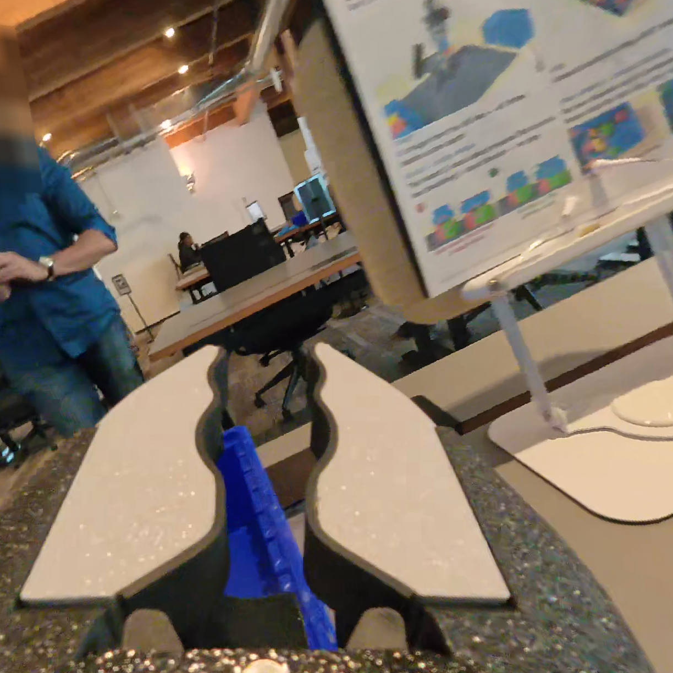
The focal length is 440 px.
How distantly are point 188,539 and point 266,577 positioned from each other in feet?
1.135

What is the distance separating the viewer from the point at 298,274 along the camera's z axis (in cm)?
181.8

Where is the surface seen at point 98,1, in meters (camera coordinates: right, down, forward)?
(-2.402, -3.252, 4.456)

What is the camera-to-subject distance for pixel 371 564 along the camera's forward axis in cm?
6.4

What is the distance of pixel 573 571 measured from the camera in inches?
2.68

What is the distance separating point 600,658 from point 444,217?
1.091 ft

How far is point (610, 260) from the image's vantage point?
8.944 feet

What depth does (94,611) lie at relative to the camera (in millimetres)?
52

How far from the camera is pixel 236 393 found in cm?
308.9

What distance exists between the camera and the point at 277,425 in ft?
7.801

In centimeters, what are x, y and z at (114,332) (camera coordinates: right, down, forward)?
(-72.5, -0.8, 133.4)

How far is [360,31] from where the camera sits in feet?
1.081

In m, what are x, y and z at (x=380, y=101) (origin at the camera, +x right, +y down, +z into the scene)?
(0.024, -0.159, 0.337)

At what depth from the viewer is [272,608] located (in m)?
0.244

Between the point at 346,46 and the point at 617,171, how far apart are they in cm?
22.6
